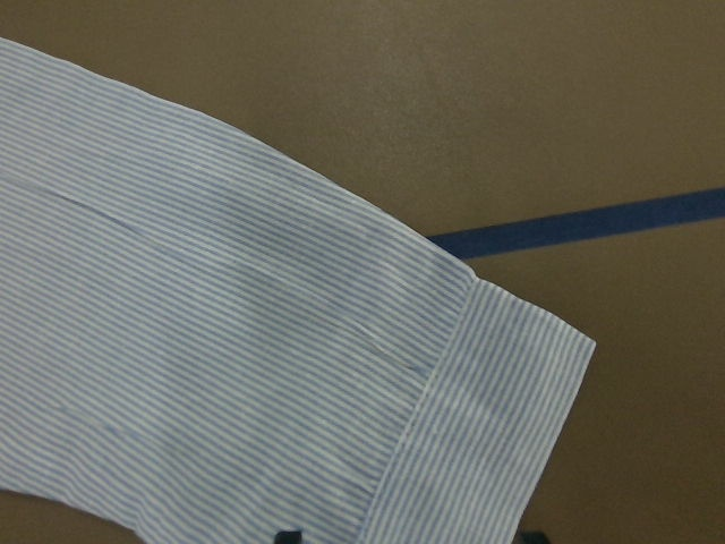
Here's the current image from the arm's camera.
Of the surface at (x=20, y=59) and the surface at (x=82, y=436), which has the smaller depth? Reply in plain English.
Answer: That would be the surface at (x=82, y=436).
Could you estimate how far the surface at (x=230, y=291) is from the camera? I need it in centimeters. Reply in plain English.
Answer: The surface at (x=230, y=291) sits about 18.7 centimeters away.
Quick sanity check: the surface at (x=113, y=426) more than 10 centimeters out from the camera?
Answer: Yes.
Looking at this photo, what's the depth of the surface at (x=324, y=371)? I need it in centimeters. Reply in plain English.
Answer: I'd estimate 17.7 centimeters.
Estimate the real-world distance between the surface at (x=324, y=371) and the surface at (x=109, y=413). I need it in centimeters. Reply in plain English.
Answer: My estimate is 7.8 centimeters.
Checking: how far is the surface at (x=395, y=210) from my camera right now? I need it in centimeters. Reply in plain English.
Answer: 18.6 centimeters or so.
What's the distance from my viewpoint to the surface at (x=109, y=413)? I need it in centimeters. Reply in plain English.
Answer: Its depth is about 18.3 centimeters.
